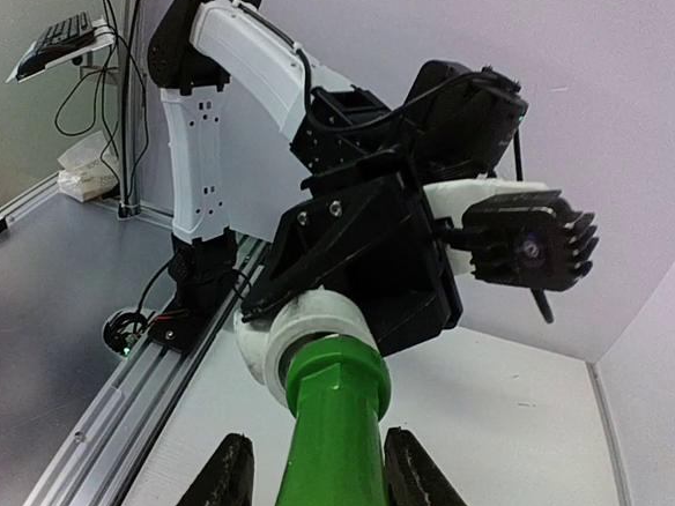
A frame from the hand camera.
Input: How far is the spot at x=136, y=448 from me, looking through this camera?
Output: The spot at x=136, y=448 lies at roughly 39.0 centimeters from the camera.
Input: What's the camera depth reading for the spot at x=462, y=445?
Output: The scene depth at the spot at x=462, y=445 is 51.2 centimeters.
Input: closer one? the spot at x=188, y=407 / the spot at x=274, y=283
Output: For the spot at x=188, y=407 versus the spot at x=274, y=283, closer to the camera is the spot at x=274, y=283.
Input: Estimate how far from the lens the spot at x=252, y=430 is.
Output: The camera sees the spot at x=252, y=430 at a depth of 46.6 centimeters.
Input: Estimate the distance between the camera and the spot at x=576, y=120.
Output: Seen from the camera, the spot at x=576, y=120 lies at a depth of 50.8 centimeters.
Input: The spot at x=576, y=120 from the spot at x=252, y=430, distance?
Output: A string stretched from the spot at x=576, y=120 to the spot at x=252, y=430 would measure 63.4 centimeters.
